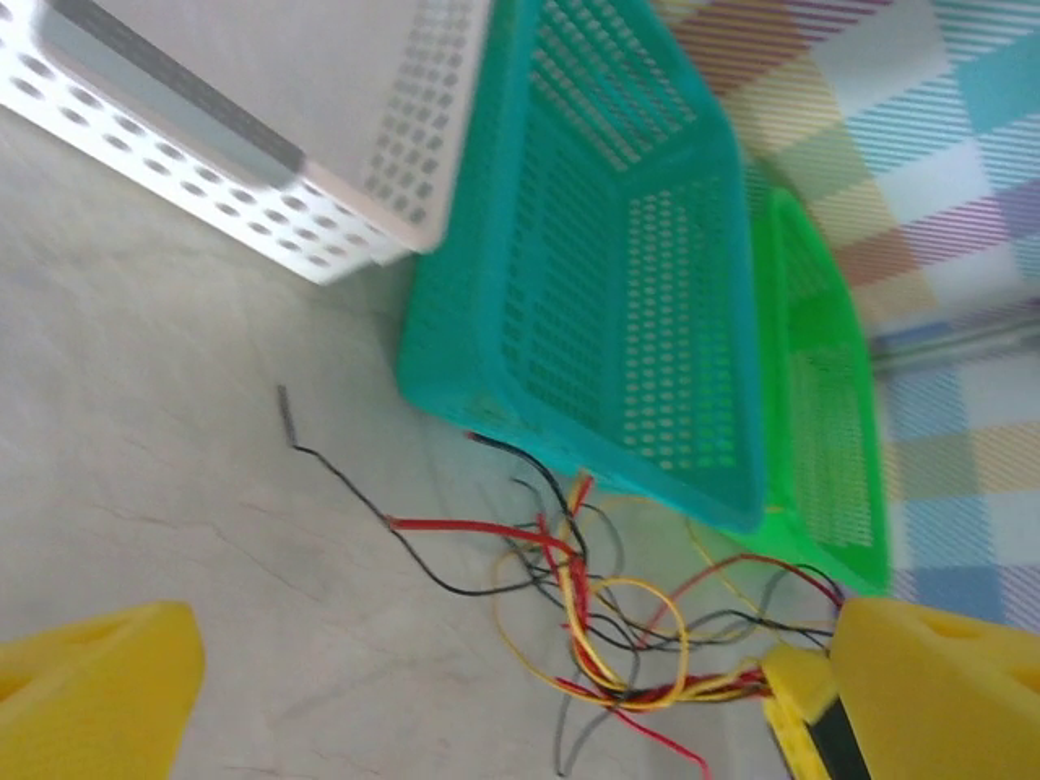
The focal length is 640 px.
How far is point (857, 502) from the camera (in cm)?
66.4
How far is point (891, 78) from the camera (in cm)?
55.4
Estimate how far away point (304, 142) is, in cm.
32.8
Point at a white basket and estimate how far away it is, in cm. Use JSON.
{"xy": [301, 122], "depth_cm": 32.9}
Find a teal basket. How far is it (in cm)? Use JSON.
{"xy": [579, 329], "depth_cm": 47.6}
